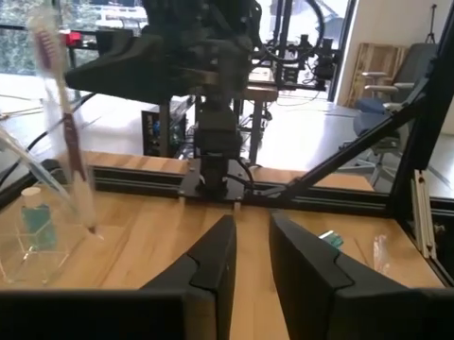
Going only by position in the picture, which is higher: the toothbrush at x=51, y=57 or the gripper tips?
the toothbrush at x=51, y=57
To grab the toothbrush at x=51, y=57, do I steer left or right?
left
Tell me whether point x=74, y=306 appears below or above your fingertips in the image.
below
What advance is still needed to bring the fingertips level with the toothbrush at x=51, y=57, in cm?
13.6
